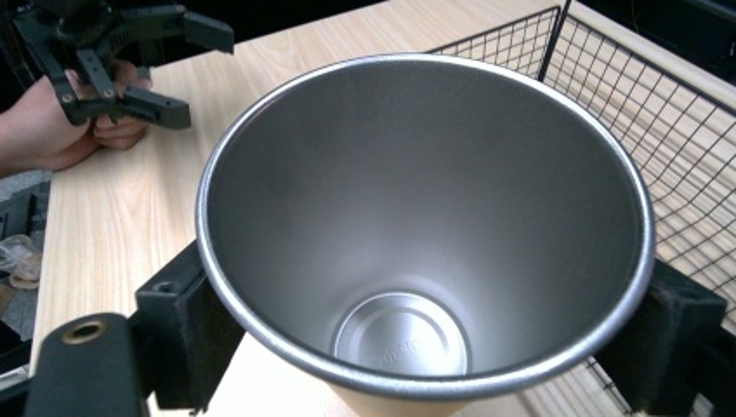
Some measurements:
1. Depth to the point at 365,32, please. Use a full sentence.
The distance from the camera to the point at 365,32 is 17.5 inches.
2. Along the viewing direction, how far away is the point at 490,343? Use a full sentence.
Seen from the camera, the point at 490,343 lies at a depth of 4.4 inches.
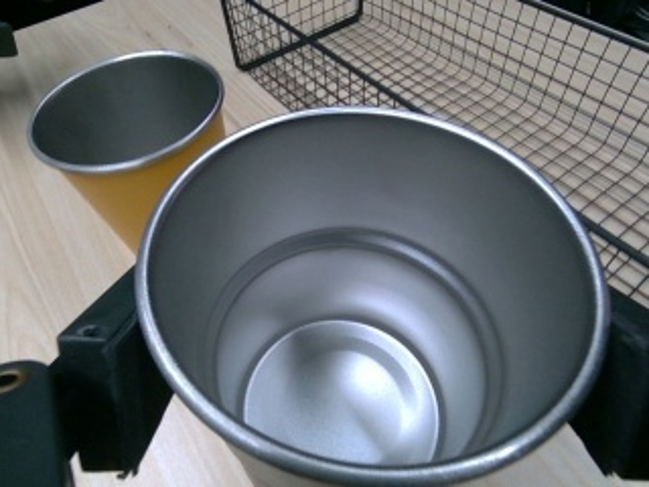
3. Depth to the point at 264,408, please. Use a full sentence.
The distance from the camera to the point at 264,408 is 4.6 inches.
4. Along the viewing direction, how far away is the point at 138,433? Use a full sentence.
Seen from the camera, the point at 138,433 lies at a depth of 2.8 inches.
